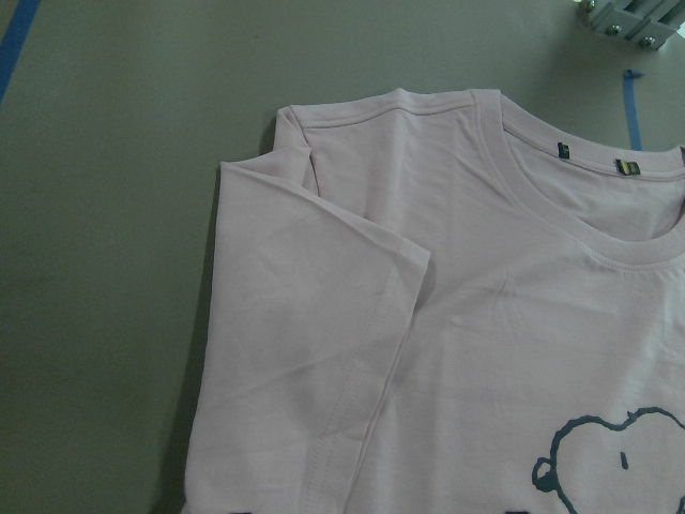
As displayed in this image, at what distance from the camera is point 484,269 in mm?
289

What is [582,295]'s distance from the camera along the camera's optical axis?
303 millimetres

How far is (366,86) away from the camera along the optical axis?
1.023ft

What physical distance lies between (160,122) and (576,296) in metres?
0.259

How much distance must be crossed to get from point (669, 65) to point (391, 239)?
0.310 m

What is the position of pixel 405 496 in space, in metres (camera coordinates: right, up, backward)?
(0.029, -0.111, -0.234)

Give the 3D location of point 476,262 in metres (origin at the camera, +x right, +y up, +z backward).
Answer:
(0.078, -0.002, -0.289)

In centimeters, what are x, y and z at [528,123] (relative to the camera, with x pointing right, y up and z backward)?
(12.6, 9.3, -33.9)

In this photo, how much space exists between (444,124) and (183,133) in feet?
0.525

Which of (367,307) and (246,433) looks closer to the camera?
(246,433)

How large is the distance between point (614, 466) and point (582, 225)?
0.145 meters

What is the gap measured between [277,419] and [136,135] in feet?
0.528

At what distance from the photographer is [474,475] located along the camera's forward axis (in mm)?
247

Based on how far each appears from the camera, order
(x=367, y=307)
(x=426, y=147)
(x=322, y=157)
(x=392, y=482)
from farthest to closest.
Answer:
(x=426, y=147) > (x=322, y=157) > (x=367, y=307) > (x=392, y=482)

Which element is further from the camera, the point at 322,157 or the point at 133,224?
the point at 322,157

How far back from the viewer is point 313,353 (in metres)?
0.245

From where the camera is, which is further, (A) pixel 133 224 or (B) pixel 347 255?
(B) pixel 347 255

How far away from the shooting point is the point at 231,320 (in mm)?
239

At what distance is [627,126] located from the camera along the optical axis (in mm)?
367

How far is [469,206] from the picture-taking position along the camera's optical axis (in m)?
0.301

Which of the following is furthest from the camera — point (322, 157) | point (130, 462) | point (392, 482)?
point (322, 157)

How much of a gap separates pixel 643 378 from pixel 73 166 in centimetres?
33.6

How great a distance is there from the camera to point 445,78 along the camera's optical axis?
13.09 inches
